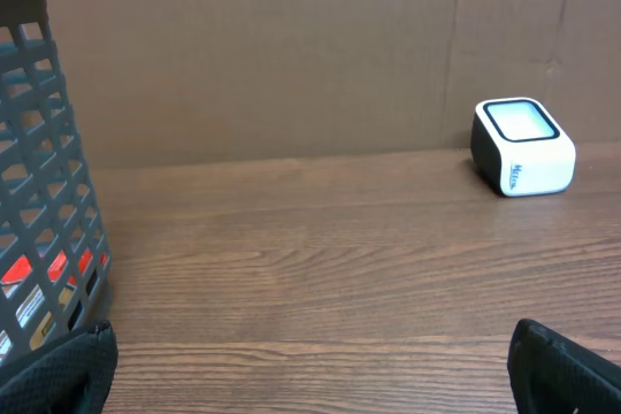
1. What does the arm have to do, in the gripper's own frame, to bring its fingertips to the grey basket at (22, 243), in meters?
left: 0.160, then down: 0.038, then forward: 0.108
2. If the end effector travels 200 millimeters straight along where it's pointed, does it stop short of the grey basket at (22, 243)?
No.
